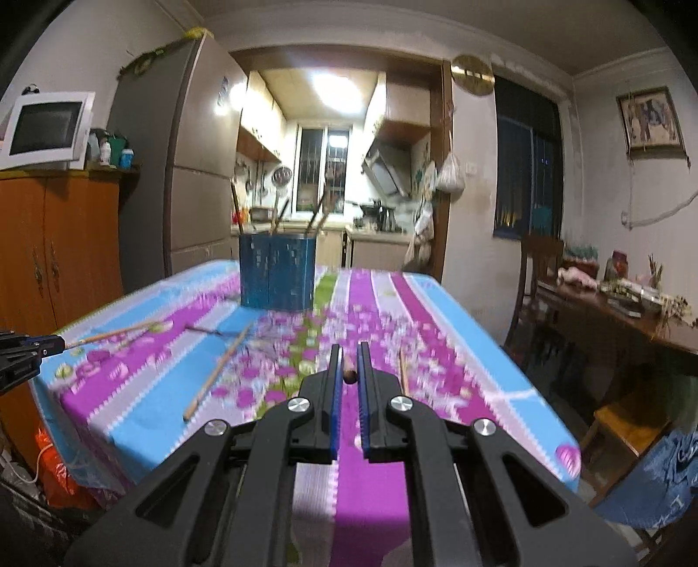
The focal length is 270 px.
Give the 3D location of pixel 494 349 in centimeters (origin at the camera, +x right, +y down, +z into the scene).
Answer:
(23.7, 10.0, 38.6)

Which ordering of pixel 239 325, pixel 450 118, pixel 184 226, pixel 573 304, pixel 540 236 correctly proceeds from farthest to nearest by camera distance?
pixel 540 236, pixel 450 118, pixel 184 226, pixel 573 304, pixel 239 325

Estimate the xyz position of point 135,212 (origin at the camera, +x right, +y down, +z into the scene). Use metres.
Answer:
(-0.951, -0.337, 0.860)

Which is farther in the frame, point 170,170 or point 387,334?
point 170,170

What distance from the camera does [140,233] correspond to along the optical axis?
88.3cm

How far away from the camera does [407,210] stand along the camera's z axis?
8.410ft

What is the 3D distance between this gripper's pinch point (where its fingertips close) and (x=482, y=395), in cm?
22.9

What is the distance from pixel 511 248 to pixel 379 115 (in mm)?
1466

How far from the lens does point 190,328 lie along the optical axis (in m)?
0.377

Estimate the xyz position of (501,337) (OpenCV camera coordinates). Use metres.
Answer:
(1.182, 0.383, 1.838)

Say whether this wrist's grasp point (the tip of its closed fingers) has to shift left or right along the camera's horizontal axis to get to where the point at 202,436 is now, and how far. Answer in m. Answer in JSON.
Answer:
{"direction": "left", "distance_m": 0.038}

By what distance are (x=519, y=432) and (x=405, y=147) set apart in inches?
102.55

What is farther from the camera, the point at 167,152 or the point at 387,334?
the point at 167,152

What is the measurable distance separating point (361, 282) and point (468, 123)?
4.880 feet

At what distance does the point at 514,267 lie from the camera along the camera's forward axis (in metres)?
1.703

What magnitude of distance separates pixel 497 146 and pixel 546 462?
1925 millimetres

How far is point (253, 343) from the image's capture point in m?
0.360

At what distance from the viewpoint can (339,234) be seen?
3.223 metres

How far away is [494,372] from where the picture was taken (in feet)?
1.046

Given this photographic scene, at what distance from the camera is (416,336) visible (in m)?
0.425

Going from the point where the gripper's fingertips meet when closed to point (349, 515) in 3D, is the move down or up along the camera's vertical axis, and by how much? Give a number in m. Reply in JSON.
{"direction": "down", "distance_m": 0.119}

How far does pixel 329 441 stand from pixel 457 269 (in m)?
1.753

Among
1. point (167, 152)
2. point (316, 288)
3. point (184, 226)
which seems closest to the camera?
point (316, 288)

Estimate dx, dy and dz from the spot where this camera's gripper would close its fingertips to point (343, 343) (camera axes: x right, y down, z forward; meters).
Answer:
(-0.011, 0.044, 0.256)

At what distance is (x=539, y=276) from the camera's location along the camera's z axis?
5.422 feet

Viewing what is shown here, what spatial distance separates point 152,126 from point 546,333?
8.090ft
